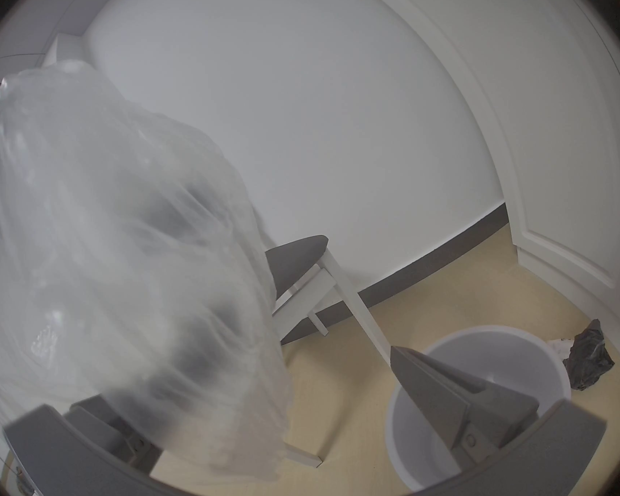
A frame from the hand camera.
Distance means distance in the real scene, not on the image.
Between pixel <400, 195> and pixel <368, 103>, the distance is thirteen inches.
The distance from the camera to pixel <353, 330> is twenty-seven inches.
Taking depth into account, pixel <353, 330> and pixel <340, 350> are four inches apart.
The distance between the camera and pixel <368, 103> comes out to twenty inches.
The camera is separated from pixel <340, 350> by twenty-five inches.
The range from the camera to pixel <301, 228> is twenty-six inches.
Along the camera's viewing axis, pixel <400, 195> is twenty-three inches out.
